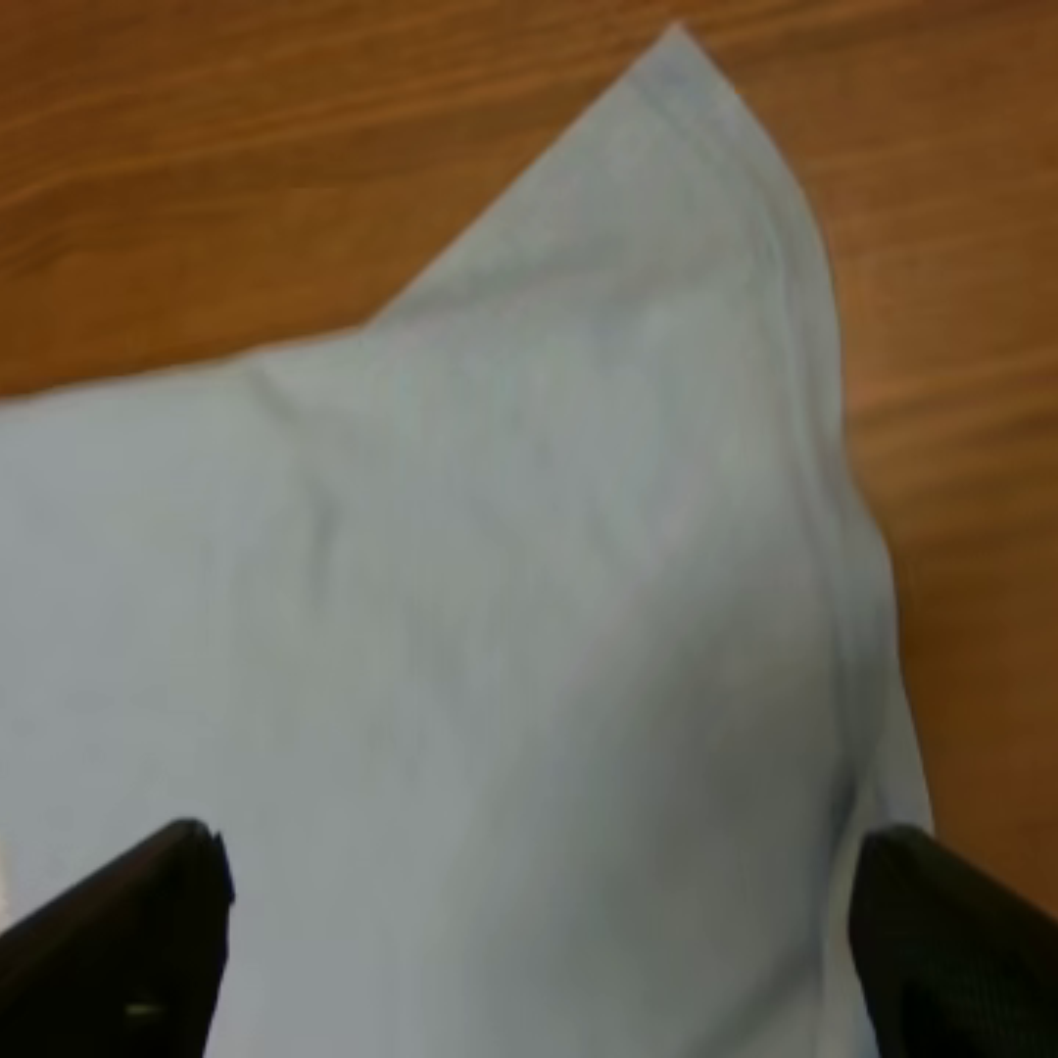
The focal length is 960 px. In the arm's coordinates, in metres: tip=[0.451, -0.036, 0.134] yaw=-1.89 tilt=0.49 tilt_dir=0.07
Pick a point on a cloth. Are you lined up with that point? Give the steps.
Cloth: at (407, 592)
Where the gripper would land: (655, 682)
Error right in the image ≈ -0.065 m
Error up in the image ≈ 0.021 m
Image right, in the arm's axes = (cos(yaw), sin(yaw)) = (cos(-1.89), sin(-1.89)) = (-0.314, -0.949)
Image up, in the arm's axes = (-sin(yaw), cos(yaw)) = (0.949, -0.314)
Move = error right × image right + error up × image up = -0.065 × (-0.314, -0.949) + 0.021 × (0.949, -0.314) = (0.040, 0.055) m
Goal = tip + move = (0.451, -0.036) + (0.040, 0.055) = (0.491, 0.019) m
Length of the move = √(0.040² + 0.055²) = 0.068 m
Lined up (within 0.02 m)? 0.068 ≥ 0.02, so no
